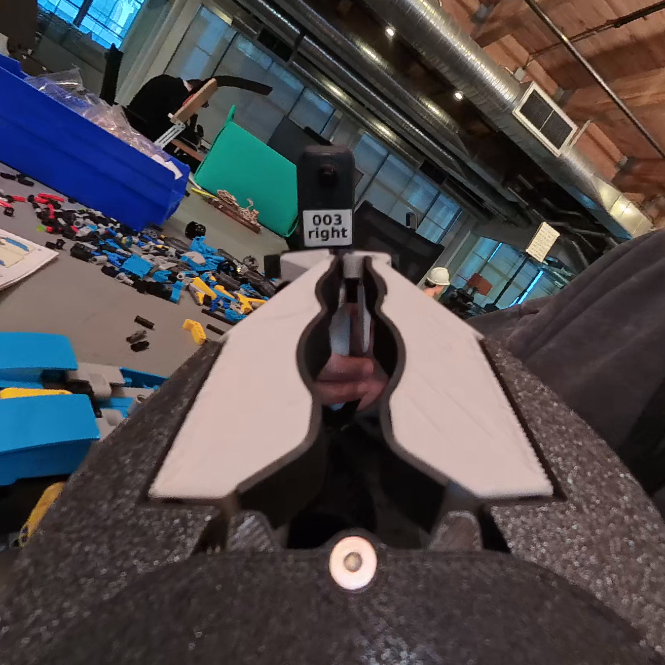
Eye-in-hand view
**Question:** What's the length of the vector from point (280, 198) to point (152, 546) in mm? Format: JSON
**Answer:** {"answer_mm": 1585}

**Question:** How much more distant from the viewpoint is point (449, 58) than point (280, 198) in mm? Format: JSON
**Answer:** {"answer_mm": 1888}

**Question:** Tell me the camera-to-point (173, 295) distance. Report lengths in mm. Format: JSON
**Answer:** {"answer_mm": 447}

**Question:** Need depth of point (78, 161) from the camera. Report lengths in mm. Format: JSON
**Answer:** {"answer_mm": 526}

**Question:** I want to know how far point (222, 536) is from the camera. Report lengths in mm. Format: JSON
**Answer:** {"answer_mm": 65}

